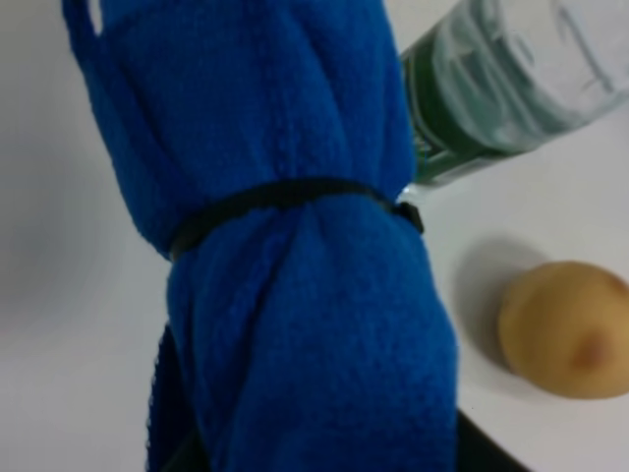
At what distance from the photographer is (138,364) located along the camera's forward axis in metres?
0.22

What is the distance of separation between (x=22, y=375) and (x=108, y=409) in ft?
0.10

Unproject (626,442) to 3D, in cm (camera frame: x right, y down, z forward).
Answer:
(16.2, 10.9, 31.1)

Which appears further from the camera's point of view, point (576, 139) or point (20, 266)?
point (576, 139)

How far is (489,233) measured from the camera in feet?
1.00

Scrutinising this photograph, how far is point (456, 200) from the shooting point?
30.3cm

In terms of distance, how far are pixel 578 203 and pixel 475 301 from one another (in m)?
0.10

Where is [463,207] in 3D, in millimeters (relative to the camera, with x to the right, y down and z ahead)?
(76, -12, 303)

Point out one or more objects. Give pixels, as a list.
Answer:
- thin black band [296, 193]

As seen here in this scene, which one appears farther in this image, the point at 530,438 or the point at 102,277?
the point at 530,438

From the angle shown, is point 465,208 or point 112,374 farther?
point 465,208

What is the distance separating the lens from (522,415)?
28.5cm

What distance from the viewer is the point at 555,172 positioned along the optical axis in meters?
0.34

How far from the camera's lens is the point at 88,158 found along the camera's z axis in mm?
229

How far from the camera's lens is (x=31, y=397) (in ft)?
0.67

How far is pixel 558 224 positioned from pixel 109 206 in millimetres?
234

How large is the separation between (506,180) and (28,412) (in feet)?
0.82

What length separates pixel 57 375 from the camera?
0.685ft
